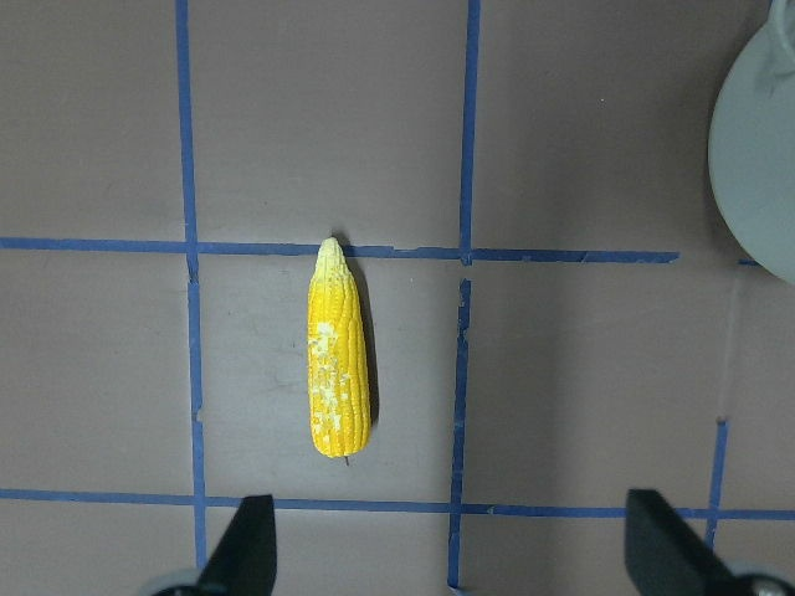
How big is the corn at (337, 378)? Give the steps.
Real size ≈ 18.3 cm
Opposite edges: (331, 237), (341, 456)
Size in pixels = √((341 − 331)² + (456 − 237)²) = 219 px
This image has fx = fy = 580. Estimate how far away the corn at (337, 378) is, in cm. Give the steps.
Distance from the camera = focal length × real size ÷ size in pixels = 580 × 18.3 ÷ 219 = 48.5 cm
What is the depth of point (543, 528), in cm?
54.1
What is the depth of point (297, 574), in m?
0.552
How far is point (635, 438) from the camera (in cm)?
52.5
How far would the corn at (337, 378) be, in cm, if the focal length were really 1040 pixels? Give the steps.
Distance from the camera = focal length × real size ÷ size in pixels = 1040 × 18.3 ÷ 219 = 86.9 cm
